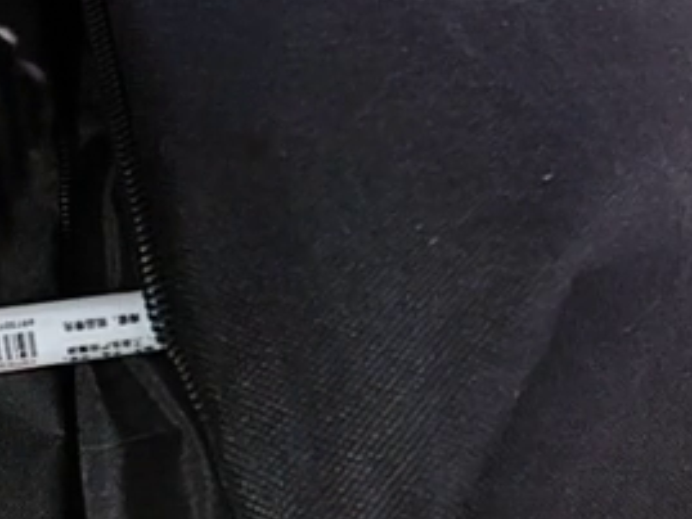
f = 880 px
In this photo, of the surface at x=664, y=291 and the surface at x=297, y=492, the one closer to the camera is the surface at x=297, y=492.
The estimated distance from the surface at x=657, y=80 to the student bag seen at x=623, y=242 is 36 mm.
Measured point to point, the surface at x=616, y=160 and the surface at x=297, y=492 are 85 mm apart.
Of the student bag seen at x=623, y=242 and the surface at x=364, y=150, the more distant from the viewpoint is the student bag seen at x=623, y=242.
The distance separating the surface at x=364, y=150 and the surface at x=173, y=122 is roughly 26 mm.
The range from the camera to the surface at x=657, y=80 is 156 mm.
